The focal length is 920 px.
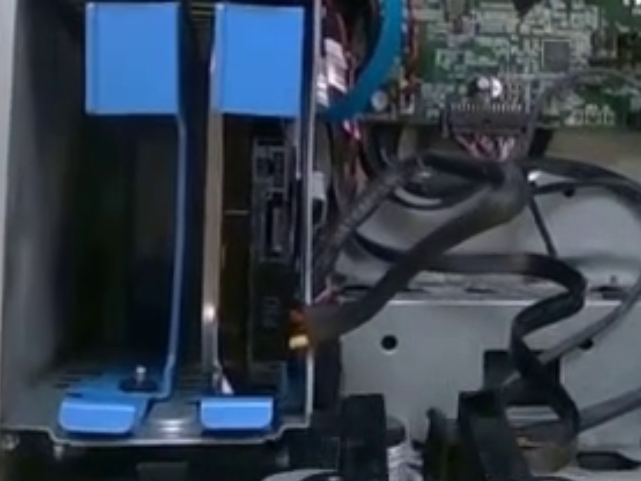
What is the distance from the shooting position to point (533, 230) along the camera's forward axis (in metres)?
0.370

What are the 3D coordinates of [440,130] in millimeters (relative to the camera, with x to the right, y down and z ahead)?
(47, -43, 355)

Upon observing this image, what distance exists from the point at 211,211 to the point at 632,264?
0.218m

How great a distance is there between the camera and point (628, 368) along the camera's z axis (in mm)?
283

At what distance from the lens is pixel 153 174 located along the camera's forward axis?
0.355 metres

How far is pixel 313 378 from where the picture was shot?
21.7 centimetres

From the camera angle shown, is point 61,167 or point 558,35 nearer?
point 61,167

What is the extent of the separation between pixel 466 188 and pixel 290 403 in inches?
6.43

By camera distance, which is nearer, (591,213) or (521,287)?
(521,287)

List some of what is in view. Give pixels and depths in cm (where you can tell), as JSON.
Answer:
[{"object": "disk", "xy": [234, 200], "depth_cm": 21.8}, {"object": "blue cable", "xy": [394, 26]}]

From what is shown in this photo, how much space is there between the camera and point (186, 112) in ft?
0.726

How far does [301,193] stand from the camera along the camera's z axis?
224 millimetres

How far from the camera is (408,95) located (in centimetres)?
34.7

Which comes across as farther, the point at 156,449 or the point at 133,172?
the point at 133,172

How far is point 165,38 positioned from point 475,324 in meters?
0.128

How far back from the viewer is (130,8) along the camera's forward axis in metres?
0.209

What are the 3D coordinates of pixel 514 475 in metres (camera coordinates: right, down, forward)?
(0.026, 0.031, 0.124)

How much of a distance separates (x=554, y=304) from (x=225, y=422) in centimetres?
11.4
